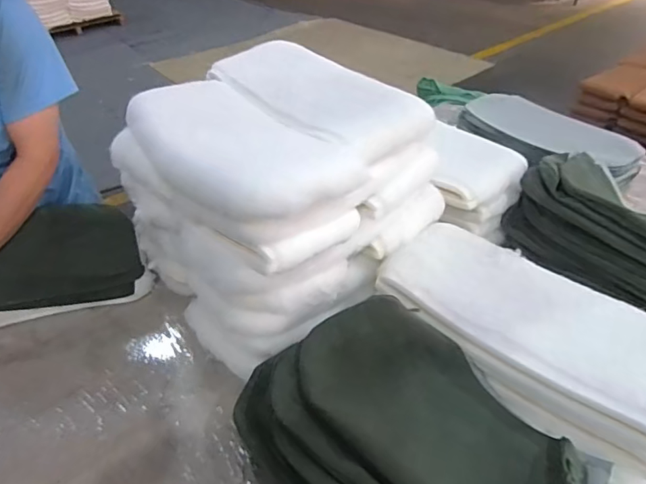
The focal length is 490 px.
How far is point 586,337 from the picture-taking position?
2.554ft

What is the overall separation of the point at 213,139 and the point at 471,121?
1.025m

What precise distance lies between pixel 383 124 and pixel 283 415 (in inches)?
18.45

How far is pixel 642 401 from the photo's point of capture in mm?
698

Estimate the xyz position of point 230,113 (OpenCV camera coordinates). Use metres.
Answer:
(-0.163, -0.227, 0.831)

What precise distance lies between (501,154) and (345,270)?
0.473 m

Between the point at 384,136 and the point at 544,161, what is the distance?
17.24 inches

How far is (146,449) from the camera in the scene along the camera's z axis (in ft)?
2.669

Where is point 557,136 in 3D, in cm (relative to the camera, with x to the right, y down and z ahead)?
(64.3, -30.1, 142.9)

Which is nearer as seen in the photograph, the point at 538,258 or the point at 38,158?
the point at 38,158

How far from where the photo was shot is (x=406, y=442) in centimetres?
71.7

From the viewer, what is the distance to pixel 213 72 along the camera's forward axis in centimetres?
98.2

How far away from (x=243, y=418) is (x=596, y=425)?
487 mm

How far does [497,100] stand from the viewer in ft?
5.277

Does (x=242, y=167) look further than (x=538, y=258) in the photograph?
No

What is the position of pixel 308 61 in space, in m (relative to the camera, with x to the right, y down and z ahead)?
(-0.031, -0.368, 0.969)

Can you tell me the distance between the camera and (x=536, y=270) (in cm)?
87.8

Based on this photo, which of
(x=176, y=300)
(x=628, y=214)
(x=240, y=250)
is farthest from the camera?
(x=176, y=300)

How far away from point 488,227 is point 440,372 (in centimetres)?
39.3

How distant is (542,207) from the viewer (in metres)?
1.059

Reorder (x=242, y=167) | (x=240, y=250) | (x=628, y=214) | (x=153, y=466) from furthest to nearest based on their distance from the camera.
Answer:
1. (x=628, y=214)
2. (x=153, y=466)
3. (x=240, y=250)
4. (x=242, y=167)

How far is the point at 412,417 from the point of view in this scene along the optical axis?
764 millimetres

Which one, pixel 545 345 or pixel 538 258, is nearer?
pixel 545 345
